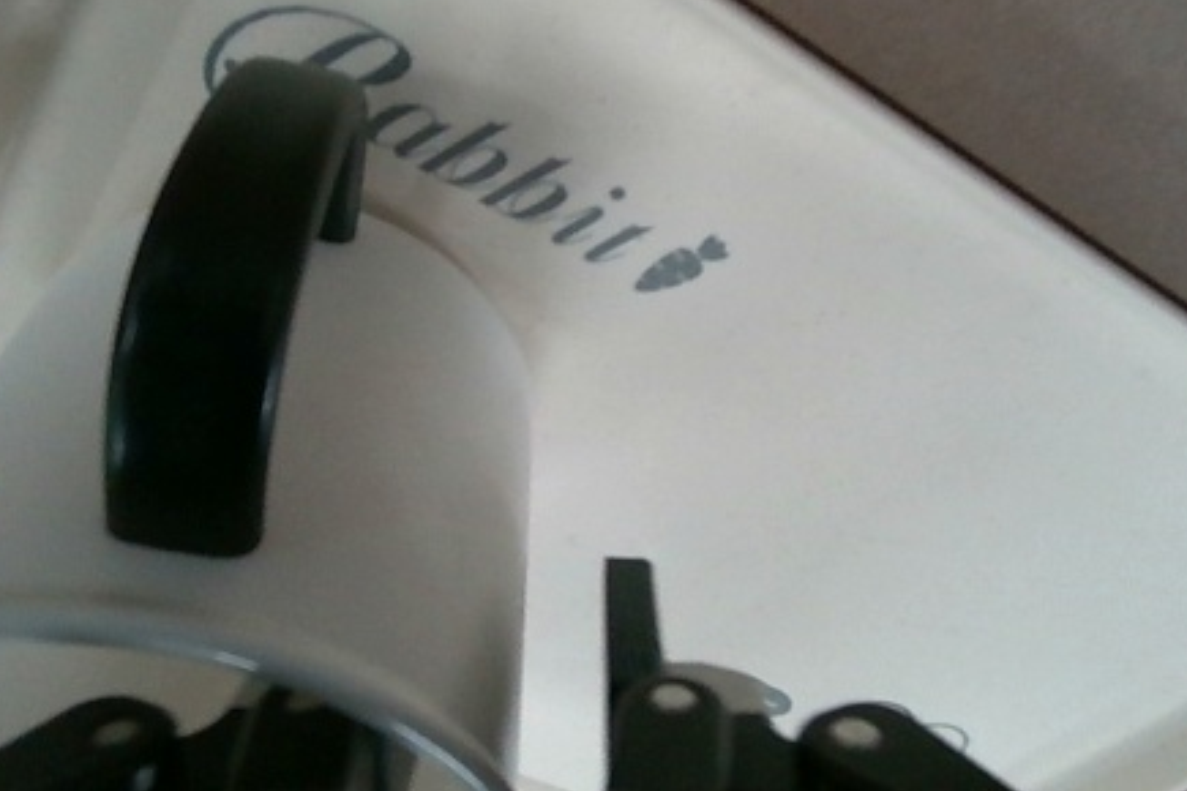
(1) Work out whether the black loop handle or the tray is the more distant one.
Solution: tray
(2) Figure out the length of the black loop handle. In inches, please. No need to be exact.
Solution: 2
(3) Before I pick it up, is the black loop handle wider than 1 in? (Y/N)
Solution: N
